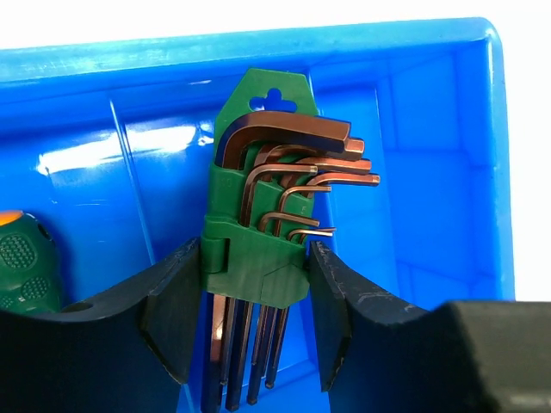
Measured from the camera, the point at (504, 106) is sixteen centimetres away.
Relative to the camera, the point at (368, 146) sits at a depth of twenty-three centimetres.
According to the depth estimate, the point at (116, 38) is seventeen centimetres from the camera.
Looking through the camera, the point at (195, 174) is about nineteen centimetres away.
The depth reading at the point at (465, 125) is seventeen centimetres.
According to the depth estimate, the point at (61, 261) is seventeen centimetres from the camera.
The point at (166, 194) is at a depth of nineteen centimetres.
